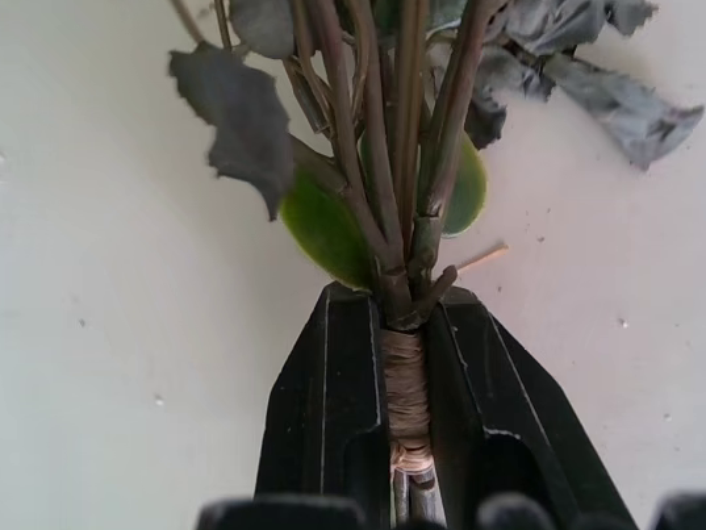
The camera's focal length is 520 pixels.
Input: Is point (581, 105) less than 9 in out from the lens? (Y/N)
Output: Y
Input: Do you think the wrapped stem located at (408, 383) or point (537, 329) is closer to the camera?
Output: the wrapped stem located at (408, 383)
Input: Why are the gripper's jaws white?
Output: The gripper's jaws are black, not white.
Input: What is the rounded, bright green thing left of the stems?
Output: A leaf
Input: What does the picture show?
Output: A black gripper is around the wrapped base of a bundle of leafy stems, against a pale surface.
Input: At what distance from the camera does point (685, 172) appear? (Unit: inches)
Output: 4.8 in
